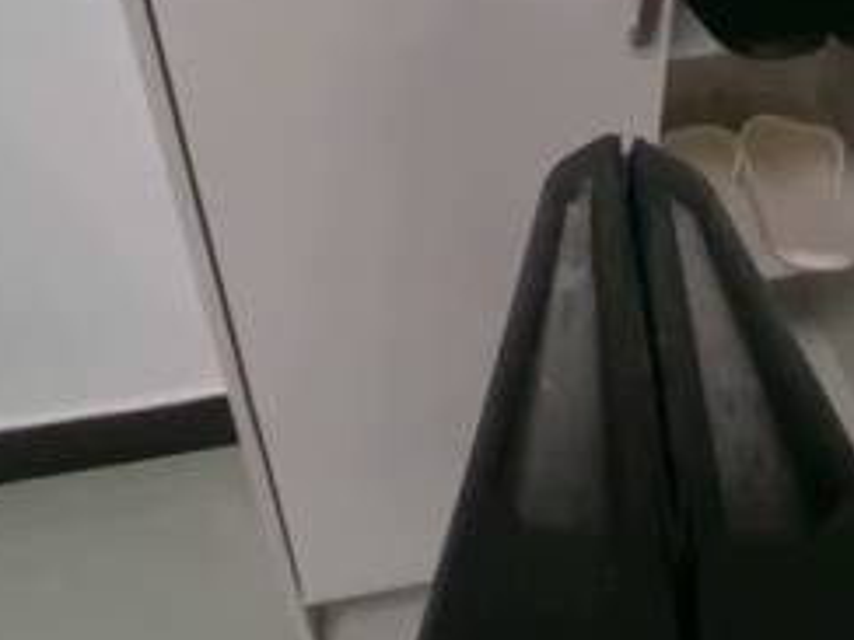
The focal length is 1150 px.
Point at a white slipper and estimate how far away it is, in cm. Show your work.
Position in the image: (789, 148)
Edge pixels: (750, 198), (837, 189)
Span in pixels = sqrt((837 - 750)**2 + (198 - 189)**2) = 87 px
True span ~ 7.6 cm
Distance = focal length * true span / span in pixels = 1150 * 7.6 / 87 = 100.5 cm
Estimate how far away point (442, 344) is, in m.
0.766
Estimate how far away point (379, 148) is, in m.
0.633
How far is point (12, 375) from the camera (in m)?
1.115
